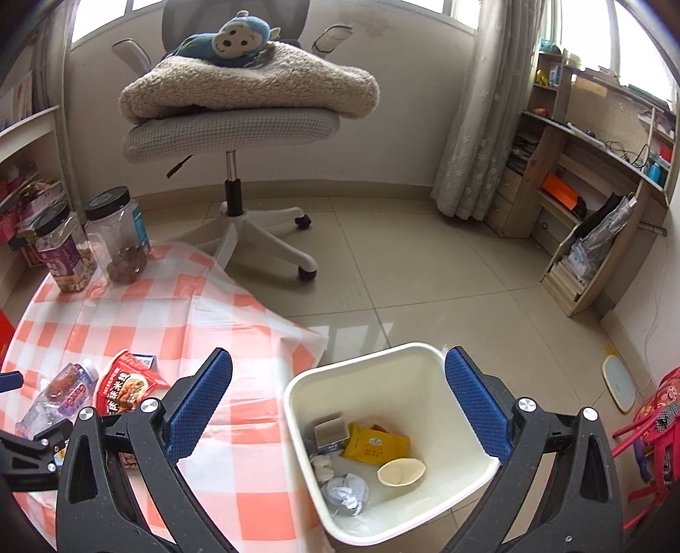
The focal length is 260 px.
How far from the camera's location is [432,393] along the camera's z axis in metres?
0.350

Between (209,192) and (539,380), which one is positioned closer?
(539,380)

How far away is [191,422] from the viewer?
0.069 meters

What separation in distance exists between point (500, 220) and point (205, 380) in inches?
59.16

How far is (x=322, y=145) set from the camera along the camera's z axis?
3.702 feet

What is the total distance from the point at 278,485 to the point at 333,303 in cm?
58.0

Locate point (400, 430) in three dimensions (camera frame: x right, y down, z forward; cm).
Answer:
(11.6, 29.4, 43.6)

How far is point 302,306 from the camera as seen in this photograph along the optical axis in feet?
2.415

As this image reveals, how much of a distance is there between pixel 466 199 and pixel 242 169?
109.5 centimetres

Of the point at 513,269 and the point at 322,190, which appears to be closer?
the point at 513,269

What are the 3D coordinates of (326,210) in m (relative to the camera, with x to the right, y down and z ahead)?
(-0.062, -0.314, 1.187)

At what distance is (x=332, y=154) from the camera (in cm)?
117.0

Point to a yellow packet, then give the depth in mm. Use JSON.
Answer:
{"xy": [376, 445], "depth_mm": 436}

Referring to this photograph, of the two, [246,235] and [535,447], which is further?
[246,235]

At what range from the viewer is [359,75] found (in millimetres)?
437

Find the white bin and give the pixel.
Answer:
(459, 409)

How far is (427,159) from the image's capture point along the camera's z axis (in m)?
1.267

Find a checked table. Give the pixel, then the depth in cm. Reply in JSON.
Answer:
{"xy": [238, 332], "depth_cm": 33.8}

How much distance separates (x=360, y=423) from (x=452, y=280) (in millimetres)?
664

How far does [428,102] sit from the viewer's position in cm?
104.9
